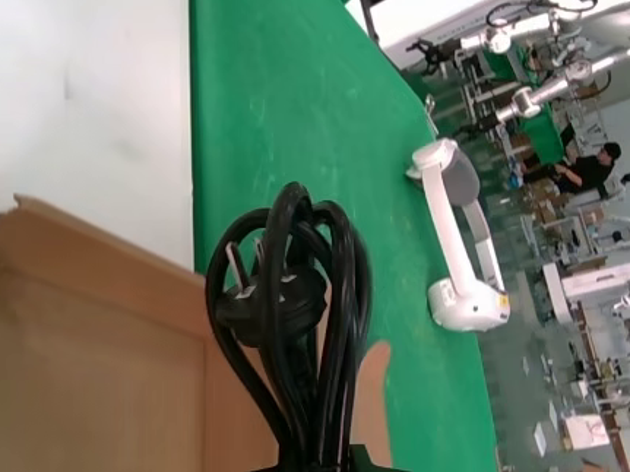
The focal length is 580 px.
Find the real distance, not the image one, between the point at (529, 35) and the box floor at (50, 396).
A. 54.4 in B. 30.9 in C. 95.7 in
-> C.
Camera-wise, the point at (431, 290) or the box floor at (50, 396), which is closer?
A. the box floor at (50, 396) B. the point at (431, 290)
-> A.
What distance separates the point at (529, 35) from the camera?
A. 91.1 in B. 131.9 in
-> A.
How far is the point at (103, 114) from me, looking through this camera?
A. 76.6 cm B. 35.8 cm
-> B.
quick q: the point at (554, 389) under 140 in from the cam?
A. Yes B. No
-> B.
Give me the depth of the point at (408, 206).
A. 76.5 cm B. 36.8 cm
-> A.
